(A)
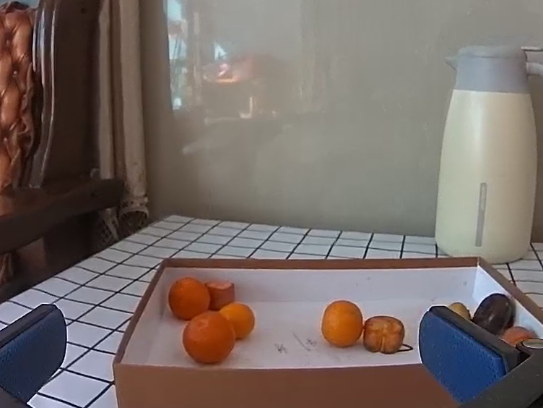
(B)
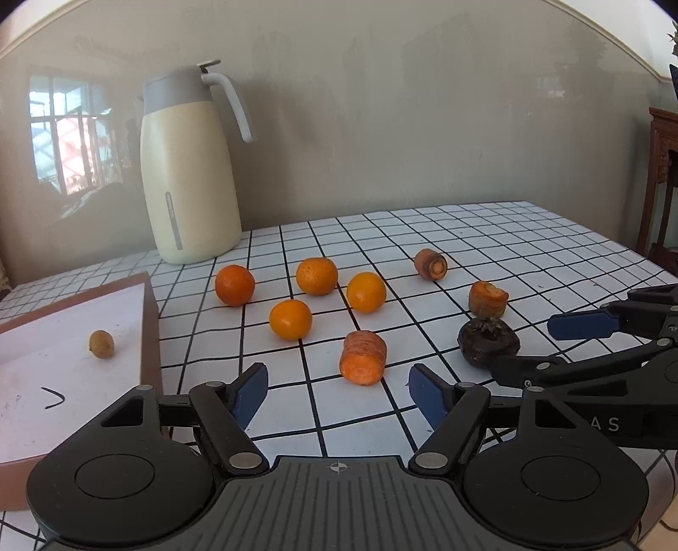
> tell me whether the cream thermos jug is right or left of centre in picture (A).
right
